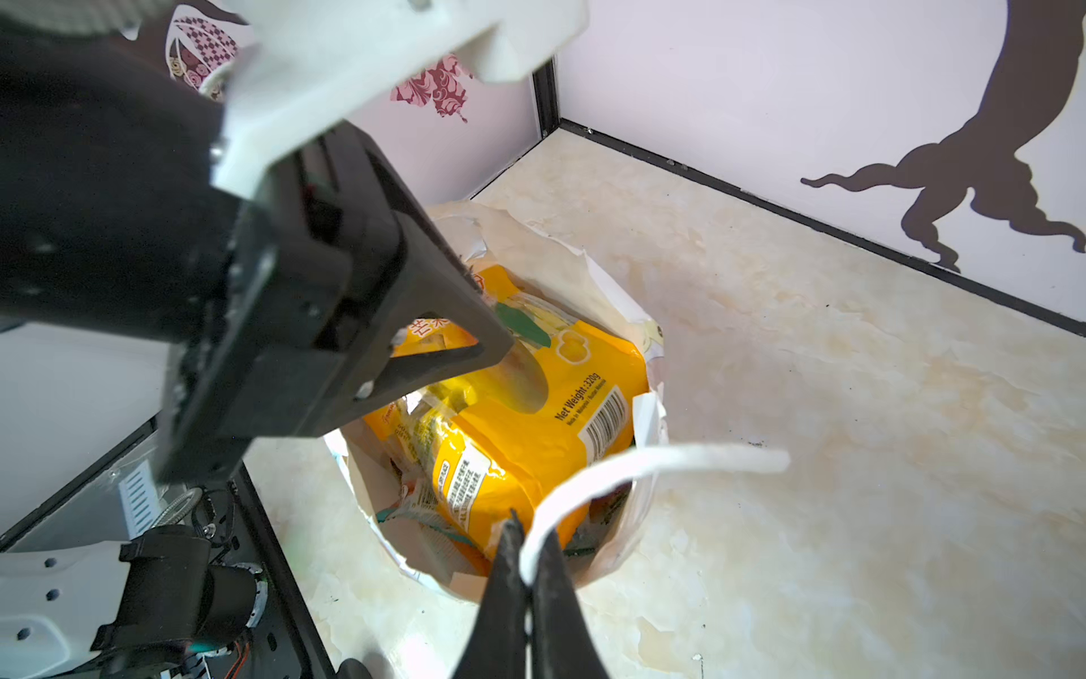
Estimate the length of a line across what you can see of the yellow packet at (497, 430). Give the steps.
Real size ≈ 12.5 cm
Endpoints: (438, 507), (582, 321)
Apparent size = sqrt((582 - 438)^2 + (507 - 321)^2) = 235 px
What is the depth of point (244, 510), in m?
0.43
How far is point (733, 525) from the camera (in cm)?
34.7
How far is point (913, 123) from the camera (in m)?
0.41
